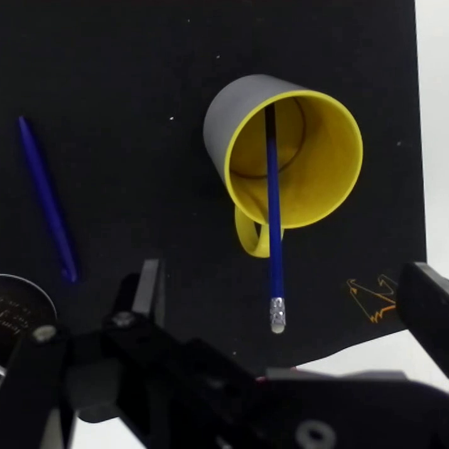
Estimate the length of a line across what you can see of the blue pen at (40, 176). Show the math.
True span ≈ 13.9 cm
Edge pixels: (22, 116), (74, 282)
Apparent span = √((74 - 22)² + (282 - 116)²) = 174 px
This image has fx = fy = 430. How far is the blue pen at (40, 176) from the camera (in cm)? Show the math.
Depth = focal length · true span / apparent span = 430 · 13.9 / 174 = 34.4 cm
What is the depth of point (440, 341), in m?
0.133
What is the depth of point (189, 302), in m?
0.392
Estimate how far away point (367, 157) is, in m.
0.354
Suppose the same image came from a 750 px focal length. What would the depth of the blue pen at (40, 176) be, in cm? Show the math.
Depth = focal length · true span / apparent span = 750 · 13.9 / 174 = 59.9 cm
